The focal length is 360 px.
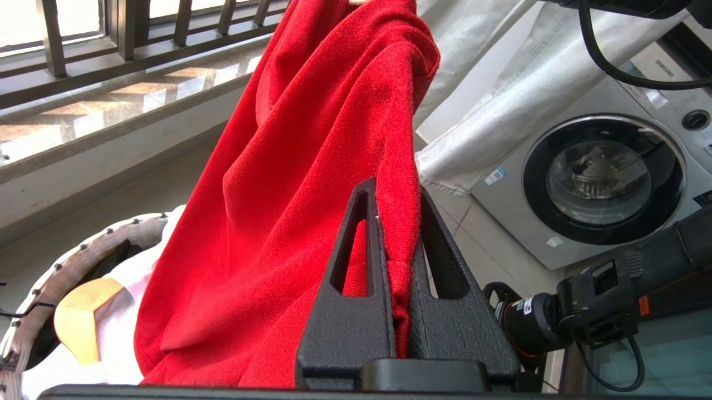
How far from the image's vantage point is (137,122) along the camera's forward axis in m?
0.757

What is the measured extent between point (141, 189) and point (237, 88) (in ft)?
1.222

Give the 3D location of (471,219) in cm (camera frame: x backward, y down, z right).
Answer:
(-153.0, 5.9, 48.9)

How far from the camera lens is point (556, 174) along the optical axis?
138.5 centimetres

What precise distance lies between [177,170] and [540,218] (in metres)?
1.282

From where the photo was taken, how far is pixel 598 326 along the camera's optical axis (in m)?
0.468

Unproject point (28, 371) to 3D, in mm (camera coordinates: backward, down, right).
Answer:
(-465, 217, -425)

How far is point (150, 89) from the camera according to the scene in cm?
79.0

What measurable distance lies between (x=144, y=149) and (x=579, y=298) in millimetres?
943

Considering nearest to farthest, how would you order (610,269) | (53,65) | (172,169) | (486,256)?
(610,269), (53,65), (172,169), (486,256)

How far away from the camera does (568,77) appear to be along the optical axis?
601mm

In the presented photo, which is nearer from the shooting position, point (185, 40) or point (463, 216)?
point (185, 40)

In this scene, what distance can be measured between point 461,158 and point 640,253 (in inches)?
17.30

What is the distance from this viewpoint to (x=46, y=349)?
0.495 meters

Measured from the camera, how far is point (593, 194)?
55.17 inches

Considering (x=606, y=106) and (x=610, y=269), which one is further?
(x=606, y=106)

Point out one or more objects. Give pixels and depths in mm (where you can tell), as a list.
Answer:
- washing machine [601,177]: 1392 mm
- basket [72,256]
- red cloth [289,166]

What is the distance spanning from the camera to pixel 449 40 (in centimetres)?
72.9
